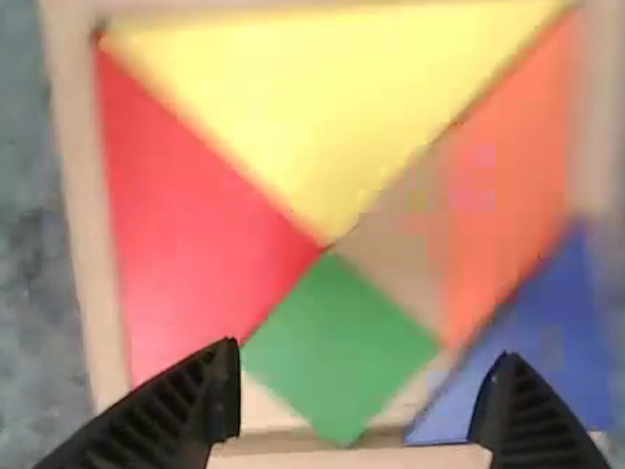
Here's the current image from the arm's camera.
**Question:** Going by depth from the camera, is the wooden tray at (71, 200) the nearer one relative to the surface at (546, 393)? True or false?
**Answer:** False.

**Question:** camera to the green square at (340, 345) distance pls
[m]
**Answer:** 0.149 meters.

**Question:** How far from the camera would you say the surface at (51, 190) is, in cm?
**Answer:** 15.4 centimeters.

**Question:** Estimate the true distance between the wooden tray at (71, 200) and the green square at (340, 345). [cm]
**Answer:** 7.1 centimeters.

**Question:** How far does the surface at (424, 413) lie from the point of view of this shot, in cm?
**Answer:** 15.5 centimeters.

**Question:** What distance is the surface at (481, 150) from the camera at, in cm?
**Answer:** 14.0 centimeters.

